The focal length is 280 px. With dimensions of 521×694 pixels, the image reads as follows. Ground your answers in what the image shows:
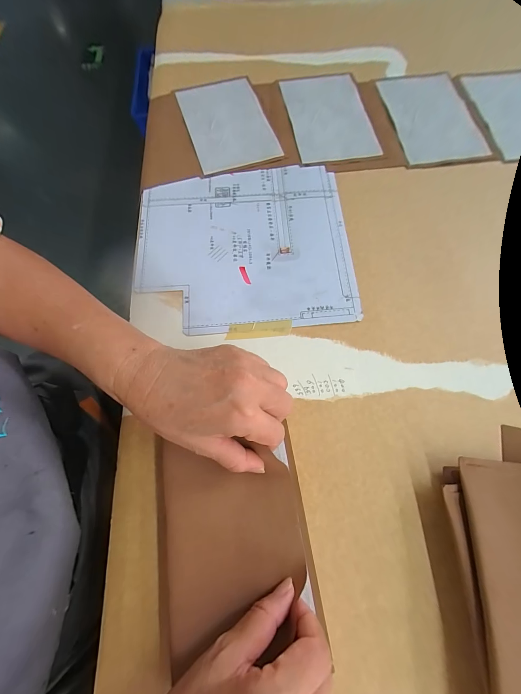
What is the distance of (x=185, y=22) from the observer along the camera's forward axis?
0.541 m

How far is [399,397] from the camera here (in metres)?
0.271

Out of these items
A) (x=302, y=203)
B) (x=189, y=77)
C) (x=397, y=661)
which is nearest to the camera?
(x=397, y=661)

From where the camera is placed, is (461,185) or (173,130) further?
(173,130)

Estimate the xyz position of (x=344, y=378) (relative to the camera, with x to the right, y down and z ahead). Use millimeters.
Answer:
(84, 32, 279)

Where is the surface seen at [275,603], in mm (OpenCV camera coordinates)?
(11, 185, 197)

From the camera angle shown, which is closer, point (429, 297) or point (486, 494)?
point (486, 494)

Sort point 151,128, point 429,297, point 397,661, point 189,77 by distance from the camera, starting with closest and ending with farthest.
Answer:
point 397,661 → point 429,297 → point 151,128 → point 189,77

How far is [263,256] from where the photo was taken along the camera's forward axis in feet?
1.094

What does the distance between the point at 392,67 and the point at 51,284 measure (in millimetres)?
572

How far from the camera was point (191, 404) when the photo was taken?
192 mm

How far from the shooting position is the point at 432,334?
293mm

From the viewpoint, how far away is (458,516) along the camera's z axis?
0.714 ft

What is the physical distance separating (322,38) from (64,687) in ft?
3.542

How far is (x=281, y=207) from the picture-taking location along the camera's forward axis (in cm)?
36.0

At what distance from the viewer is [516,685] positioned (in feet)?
0.583

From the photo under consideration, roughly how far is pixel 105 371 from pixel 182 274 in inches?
6.28

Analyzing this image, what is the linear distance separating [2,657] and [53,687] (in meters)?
0.212

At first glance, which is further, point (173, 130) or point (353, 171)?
point (173, 130)

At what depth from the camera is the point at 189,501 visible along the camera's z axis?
228 mm

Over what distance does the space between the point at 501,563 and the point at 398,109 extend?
546 mm

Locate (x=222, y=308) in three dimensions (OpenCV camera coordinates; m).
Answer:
(-0.041, -0.041, 0.309)

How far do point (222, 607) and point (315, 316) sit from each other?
0.264 meters
